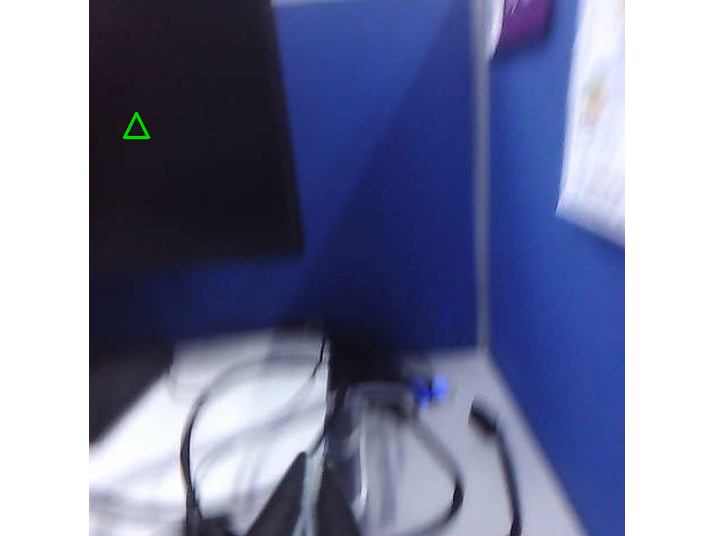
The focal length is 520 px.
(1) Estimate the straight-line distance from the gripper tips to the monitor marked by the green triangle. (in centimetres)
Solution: 43.0 centimetres.
